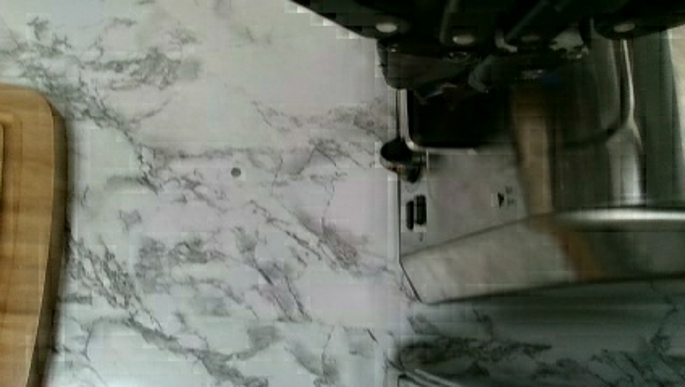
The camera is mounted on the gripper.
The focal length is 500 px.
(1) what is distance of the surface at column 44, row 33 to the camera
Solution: 30.3 centimetres
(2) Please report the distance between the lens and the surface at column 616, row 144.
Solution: 15.2 centimetres
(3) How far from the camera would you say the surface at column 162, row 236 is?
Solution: 28.7 centimetres
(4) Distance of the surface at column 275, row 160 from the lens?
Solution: 31.0 centimetres
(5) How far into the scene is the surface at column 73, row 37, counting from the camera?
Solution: 30.5 centimetres
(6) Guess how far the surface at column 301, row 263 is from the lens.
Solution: 29.9 centimetres
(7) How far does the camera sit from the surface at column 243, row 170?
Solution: 30.5 centimetres
